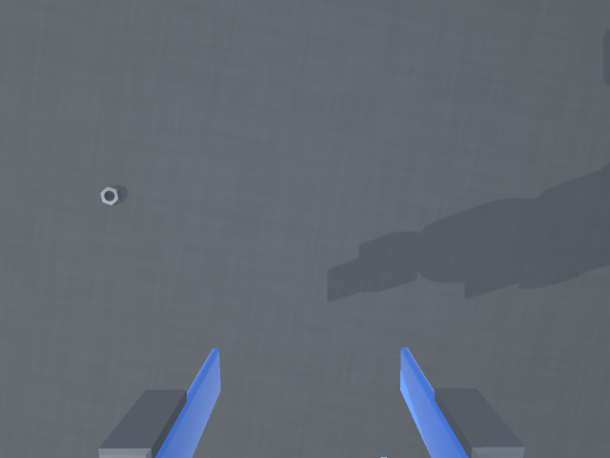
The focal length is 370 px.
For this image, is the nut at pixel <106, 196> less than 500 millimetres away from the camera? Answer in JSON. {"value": true}
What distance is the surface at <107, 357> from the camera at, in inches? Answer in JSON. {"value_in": 9.1}
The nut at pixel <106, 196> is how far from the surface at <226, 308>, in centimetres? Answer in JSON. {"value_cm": 9.9}
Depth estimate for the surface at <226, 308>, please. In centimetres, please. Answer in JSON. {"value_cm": 23.0}
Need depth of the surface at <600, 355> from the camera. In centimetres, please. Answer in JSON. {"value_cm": 23.7}
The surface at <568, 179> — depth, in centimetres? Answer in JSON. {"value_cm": 22.7}
